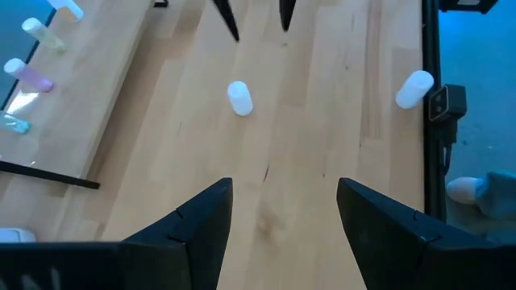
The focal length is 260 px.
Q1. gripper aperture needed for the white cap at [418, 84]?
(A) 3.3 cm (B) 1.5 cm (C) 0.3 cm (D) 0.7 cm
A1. A

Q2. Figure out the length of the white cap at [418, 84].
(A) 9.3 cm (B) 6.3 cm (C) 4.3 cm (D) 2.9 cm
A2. B

